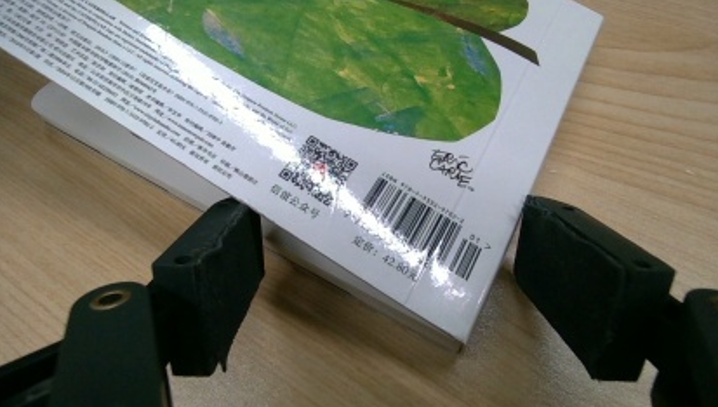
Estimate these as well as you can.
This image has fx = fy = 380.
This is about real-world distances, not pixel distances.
Q1. Measure point [84, 211] to point [362, 169], straight line.
A1. 10.1 cm

Q2. Report the depth value at point [84, 211].
A2. 13.0 cm

Q3. Now find how far point [416, 127] is from point [381, 150].
A3. 1.1 cm

Q4. How much distance lies between point [710, 181] and point [324, 63], point to point?
A4. 12.1 cm

Q5. Tell me if point [381, 150] is beyond 17 cm from the camera.
A5. no

Q6. what is distance of point [324, 63] to the camera
A6. 10.0 cm

